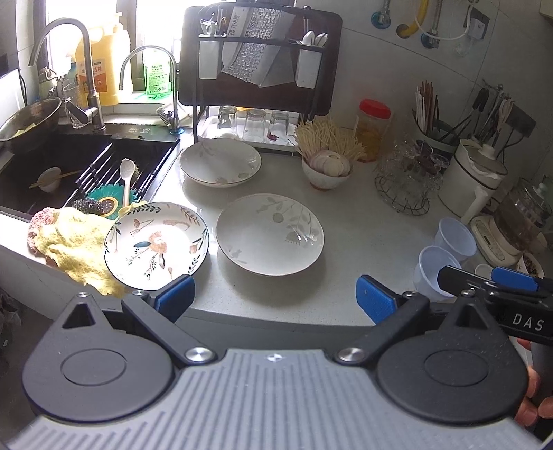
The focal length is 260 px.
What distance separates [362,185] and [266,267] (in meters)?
0.366

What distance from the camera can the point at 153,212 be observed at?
45.4cm

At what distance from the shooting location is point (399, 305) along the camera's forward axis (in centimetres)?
9.5

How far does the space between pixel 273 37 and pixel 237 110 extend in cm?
24.8

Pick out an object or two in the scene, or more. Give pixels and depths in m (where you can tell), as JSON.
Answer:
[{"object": "dish rack", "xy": [257, 40], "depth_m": 0.463}, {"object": "white leaf-print plate", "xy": [270, 234], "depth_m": 0.474}, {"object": "flower-patterned plate", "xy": [156, 244], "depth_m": 0.420}, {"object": "yellow cloth", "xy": [74, 242], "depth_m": 0.370}, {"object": "sink", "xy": [86, 159]}]

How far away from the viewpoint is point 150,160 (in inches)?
27.32

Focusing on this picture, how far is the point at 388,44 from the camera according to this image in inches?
22.03

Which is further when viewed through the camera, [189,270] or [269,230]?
[269,230]

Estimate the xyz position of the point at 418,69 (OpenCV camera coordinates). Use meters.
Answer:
(0.422, -0.444, 0.592)

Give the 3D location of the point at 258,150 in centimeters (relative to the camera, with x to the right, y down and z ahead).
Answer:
(-4.9, -17.9, 66.5)

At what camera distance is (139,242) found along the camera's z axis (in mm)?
414

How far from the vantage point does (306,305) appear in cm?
39.0

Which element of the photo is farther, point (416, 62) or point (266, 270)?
point (416, 62)

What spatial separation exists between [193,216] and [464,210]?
2.309 ft

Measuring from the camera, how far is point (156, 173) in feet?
1.903

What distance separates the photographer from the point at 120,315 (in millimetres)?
80

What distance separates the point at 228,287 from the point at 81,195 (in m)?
0.499

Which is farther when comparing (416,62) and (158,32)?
(158,32)
